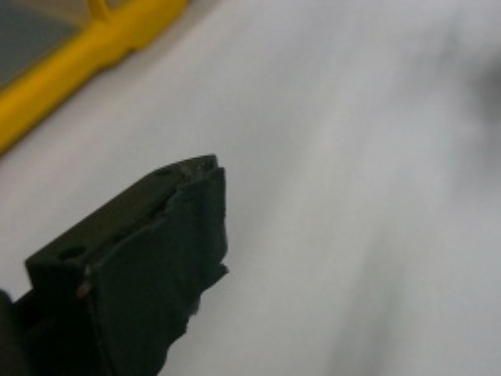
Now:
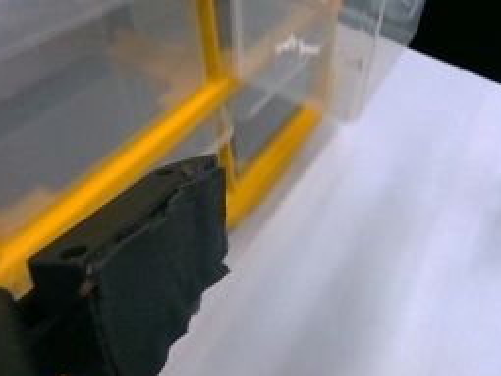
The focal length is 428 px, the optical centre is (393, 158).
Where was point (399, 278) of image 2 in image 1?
[310, 112]
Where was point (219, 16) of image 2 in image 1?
out of view
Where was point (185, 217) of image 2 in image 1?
on the gripper
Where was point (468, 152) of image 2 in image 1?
[388, 5]
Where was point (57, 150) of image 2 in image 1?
out of view
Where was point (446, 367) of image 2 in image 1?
[361, 187]
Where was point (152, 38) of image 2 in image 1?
out of view
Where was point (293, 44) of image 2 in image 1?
out of view
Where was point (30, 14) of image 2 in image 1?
out of view
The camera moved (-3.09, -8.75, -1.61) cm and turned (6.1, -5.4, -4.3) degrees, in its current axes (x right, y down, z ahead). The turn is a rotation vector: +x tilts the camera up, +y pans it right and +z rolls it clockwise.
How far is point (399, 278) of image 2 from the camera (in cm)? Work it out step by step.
Same point in image 1: (310, 112)
Lens distortion: small
With the camera's turn undone = (310, 112) rotated by (-6.1, 5.4, 4.3) degrees = (354, 154)
Shift in y = 154 − 278 = -124 px
Pixels from centre = 154 − 158 = -4 px
Depth = (focal length × move down − pixels from centre × move ahead) ÷ shift = (428 × (-8.75) − (-4) × (-1.61)) ÷ (-124) = (-3745 − 6.44) ÷ (-124) = -3751.44 ÷ (-124) = 30.3 cm
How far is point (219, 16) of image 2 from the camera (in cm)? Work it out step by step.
Same point in image 1: out of view, so can't triangulate
Estimated depth ≈ 20.1 cm
